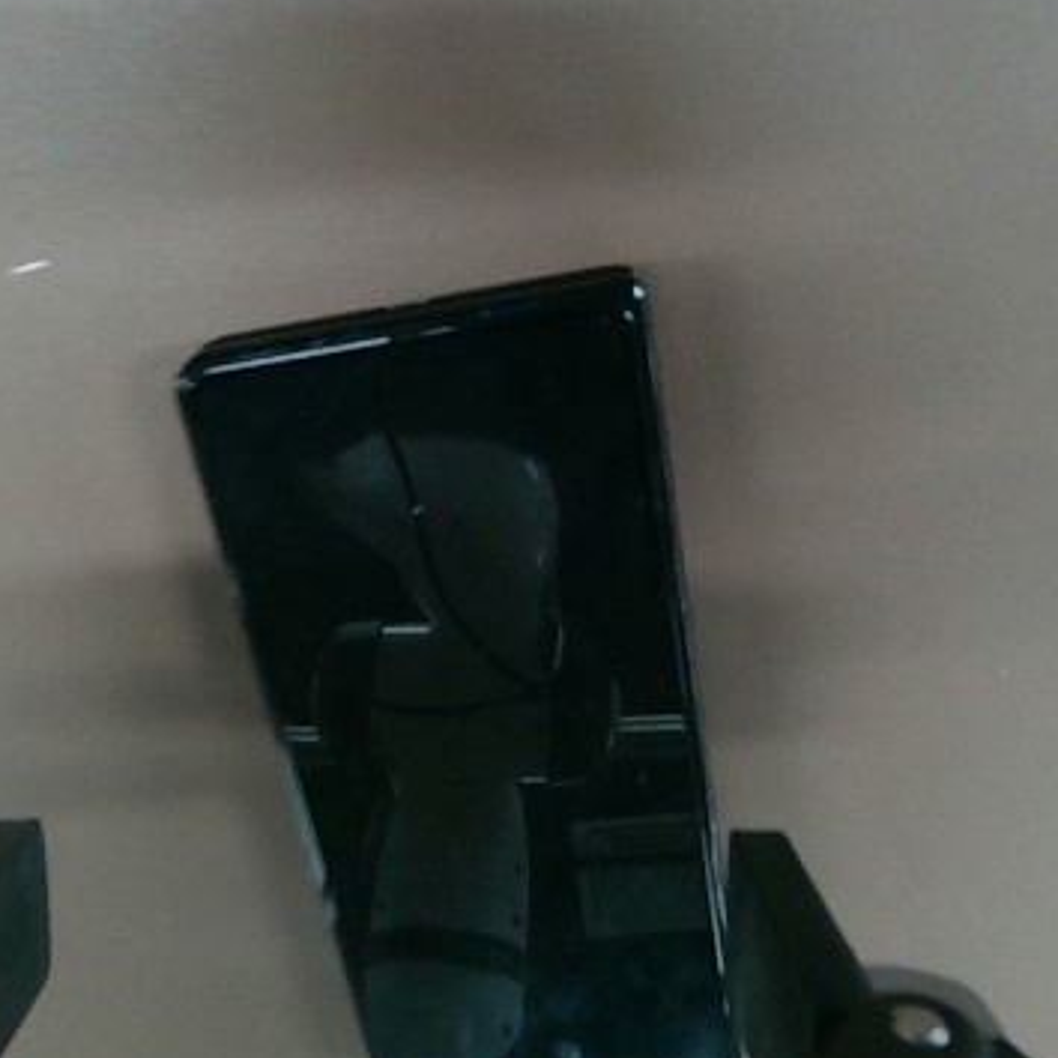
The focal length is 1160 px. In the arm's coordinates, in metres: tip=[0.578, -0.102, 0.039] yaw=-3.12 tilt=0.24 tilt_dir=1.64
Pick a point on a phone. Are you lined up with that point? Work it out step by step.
Phone: pixel (437, 476)
Spot straight below the gripper: (404, 728)
Gap right in the picture ~ 0.007 m
Gap up in the picture ~ 0.046 m
Picture right, in the arm's axes = (cos(yaw), sin(yaw)) = (cos(-3.12), sin(-3.12)) = (-1.000, -0.022)
Picture up, in the arm's axes = (-sin(yaw), cos(yaw)) = (0.022, -1.000)
Move = gap right * picture right + gap up * picture up = 0.007 * (-1.000, -0.022) + 0.046 * (0.022, -1.000) = (-0.006, -0.046) m
Goal = tip + move = (0.578, -0.102) + (-0.006, -0.046) = (0.572, -0.148) m
Length of the move = sqrt((-0.006)**2 + (-0.046)**2) = 0.046 m
Lined up (within 0.02 m)? 0.046 >= 0.02, so no
